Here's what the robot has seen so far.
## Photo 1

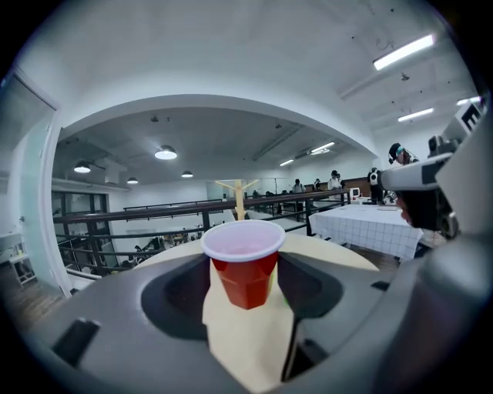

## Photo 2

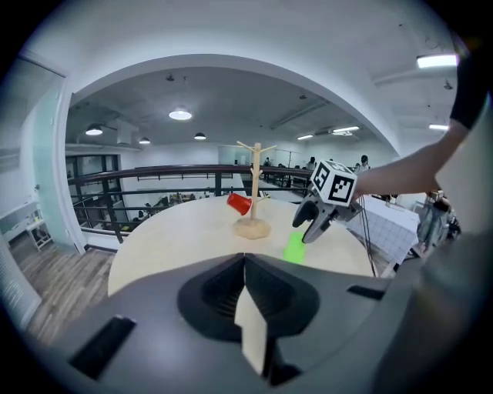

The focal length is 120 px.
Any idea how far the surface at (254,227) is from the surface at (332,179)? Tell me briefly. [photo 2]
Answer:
Straight line: 1.1 feet.
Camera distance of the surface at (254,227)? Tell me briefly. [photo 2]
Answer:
Roughly 1.5 feet.
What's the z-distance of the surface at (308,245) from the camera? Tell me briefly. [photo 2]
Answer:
It's 1.3 feet away.
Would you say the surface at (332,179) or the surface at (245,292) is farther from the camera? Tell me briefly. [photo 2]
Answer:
The surface at (245,292) is the farther one.
